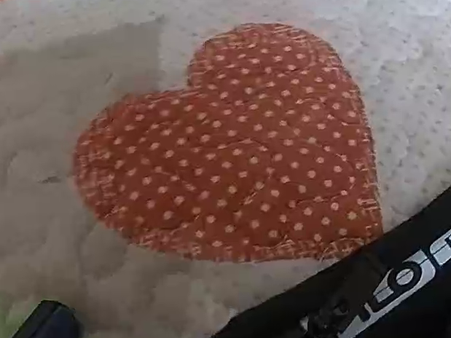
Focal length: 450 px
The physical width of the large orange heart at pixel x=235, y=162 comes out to 92 mm.
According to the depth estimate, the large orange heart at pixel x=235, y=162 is 130 mm from the camera.
